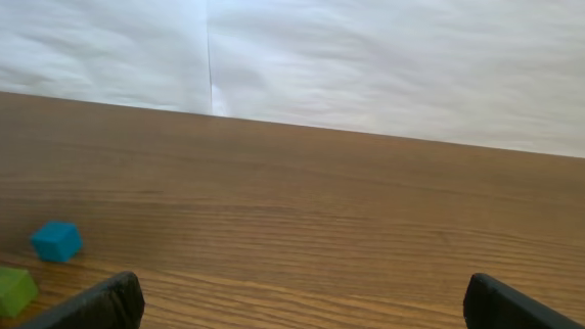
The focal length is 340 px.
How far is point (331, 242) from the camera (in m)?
0.371
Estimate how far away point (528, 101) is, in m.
0.574
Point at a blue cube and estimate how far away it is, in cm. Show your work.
Pixel: (56, 243)
Edge pixels: (56, 222), (56, 261)
Size in the image = 261 - 222 = 39 px
Actual size ~ 3.7 cm
Distance from the camera = focal length * actual size / size in the image = 340 * 3.7 / 39 = 32.3 cm
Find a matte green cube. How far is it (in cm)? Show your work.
Pixel: (7, 289)
Edge pixels: (3, 316), (9, 267)
Size in the image = sqrt((9 - 3)**2 + (316 - 267)**2) = 49 px
Actual size ~ 3.7 cm
Distance from the camera = focal length * actual size / size in the image = 340 * 3.7 / 49 = 25.7 cm
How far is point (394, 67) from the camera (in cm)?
56.6
